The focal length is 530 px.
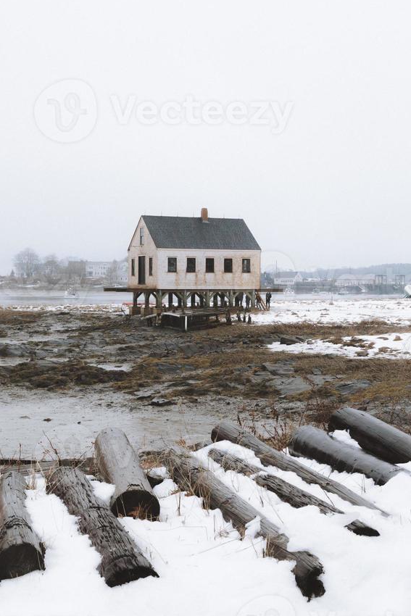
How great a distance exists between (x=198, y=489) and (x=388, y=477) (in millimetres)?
1896

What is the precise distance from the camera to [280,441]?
23.9 feet

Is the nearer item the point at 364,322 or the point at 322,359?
the point at 322,359

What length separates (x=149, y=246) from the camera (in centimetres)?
3911

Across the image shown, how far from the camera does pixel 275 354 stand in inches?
814

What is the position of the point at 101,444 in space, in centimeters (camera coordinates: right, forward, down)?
(-122, 619, 160)

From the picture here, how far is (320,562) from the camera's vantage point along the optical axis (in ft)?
12.4

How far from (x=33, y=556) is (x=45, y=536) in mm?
436

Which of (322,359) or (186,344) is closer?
(322,359)

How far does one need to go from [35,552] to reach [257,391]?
10517 millimetres

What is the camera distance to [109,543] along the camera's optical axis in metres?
3.99

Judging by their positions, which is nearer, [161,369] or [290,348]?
[161,369]

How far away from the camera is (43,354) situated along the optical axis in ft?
71.4

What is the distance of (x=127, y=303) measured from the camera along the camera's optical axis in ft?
229

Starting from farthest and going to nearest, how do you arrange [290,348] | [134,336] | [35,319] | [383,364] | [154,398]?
[35,319], [134,336], [290,348], [383,364], [154,398]

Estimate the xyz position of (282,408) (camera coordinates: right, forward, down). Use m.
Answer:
(1.75, 12.07, 2.29)

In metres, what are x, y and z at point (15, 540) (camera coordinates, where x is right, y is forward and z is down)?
(-1.37, 3.83, 1.68)

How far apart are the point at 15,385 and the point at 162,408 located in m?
5.53

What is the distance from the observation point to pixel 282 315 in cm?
4026

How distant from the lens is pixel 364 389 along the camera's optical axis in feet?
42.4

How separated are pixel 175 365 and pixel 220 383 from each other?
3824 millimetres

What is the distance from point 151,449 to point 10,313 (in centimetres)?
4543

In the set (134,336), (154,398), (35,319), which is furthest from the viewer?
(35,319)
